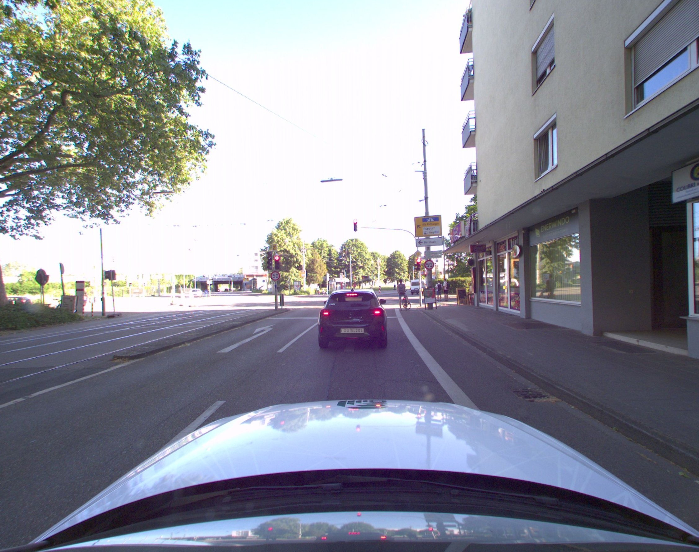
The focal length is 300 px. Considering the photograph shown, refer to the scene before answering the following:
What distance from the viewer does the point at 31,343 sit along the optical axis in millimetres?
9138

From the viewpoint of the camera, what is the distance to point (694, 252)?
475cm

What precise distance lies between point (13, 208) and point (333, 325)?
2133 cm

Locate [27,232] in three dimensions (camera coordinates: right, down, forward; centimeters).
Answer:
(-1898, -253, 1843)

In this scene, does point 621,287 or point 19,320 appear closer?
point 621,287

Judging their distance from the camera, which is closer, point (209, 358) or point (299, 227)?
point (209, 358)

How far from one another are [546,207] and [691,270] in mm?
3356

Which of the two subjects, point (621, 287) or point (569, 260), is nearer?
point (621, 287)

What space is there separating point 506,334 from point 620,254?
10.1ft

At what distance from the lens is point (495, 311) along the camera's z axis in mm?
13217

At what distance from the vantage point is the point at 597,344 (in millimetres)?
6004

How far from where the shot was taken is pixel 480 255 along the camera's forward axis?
52.7 ft

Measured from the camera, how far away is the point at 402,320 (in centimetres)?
1250

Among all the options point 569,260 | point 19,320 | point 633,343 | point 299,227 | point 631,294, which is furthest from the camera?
point 299,227

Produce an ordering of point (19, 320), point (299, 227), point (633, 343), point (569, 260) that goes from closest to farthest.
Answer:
point (633, 343) → point (569, 260) → point (19, 320) → point (299, 227)

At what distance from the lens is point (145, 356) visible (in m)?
6.74

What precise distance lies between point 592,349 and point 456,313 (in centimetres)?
755

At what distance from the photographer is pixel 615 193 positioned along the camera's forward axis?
21.6ft

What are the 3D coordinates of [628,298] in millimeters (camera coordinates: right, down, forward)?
(6463, 526, 6758)

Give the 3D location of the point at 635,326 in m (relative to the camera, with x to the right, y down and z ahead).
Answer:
(6.61, 1.16, 6.72)

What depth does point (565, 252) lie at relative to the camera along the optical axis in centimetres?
908

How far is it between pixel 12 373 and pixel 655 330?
12971 mm

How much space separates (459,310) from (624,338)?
8203mm
